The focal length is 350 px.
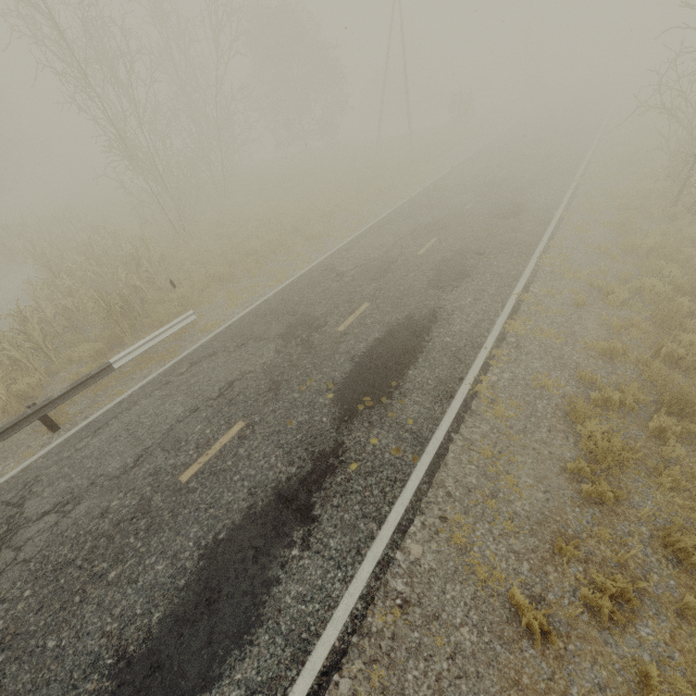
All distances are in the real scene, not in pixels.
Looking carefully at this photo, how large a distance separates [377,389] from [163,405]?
5013 millimetres

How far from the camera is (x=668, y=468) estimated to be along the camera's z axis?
18.1ft

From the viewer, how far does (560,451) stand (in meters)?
6.12

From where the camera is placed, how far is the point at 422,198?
17891 mm

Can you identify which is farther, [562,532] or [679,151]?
[679,151]

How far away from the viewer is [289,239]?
53.1 ft

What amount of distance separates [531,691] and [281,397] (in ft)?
19.3

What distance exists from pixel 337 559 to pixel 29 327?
11164 millimetres

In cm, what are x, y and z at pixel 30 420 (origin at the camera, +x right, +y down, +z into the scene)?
(-695, 159, 763)

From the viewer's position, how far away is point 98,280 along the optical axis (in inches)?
563

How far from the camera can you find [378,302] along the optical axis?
10.3m

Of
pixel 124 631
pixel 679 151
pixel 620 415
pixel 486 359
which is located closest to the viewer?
pixel 124 631

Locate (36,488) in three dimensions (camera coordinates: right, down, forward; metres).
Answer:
(-6.06, 2.74, 6.77)

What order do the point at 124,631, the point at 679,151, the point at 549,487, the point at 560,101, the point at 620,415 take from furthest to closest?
1. the point at 560,101
2. the point at 679,151
3. the point at 620,415
4. the point at 549,487
5. the point at 124,631

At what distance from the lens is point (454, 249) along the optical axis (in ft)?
41.0

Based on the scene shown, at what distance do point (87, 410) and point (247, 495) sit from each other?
559 centimetres

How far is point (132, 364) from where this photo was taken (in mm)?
10047

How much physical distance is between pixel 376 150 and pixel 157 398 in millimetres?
30534

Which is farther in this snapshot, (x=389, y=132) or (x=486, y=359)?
(x=389, y=132)

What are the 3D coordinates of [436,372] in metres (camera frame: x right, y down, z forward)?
(1.99, 0.55, 7.80)

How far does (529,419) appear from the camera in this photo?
6742 mm

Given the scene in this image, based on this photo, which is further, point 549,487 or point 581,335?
point 581,335
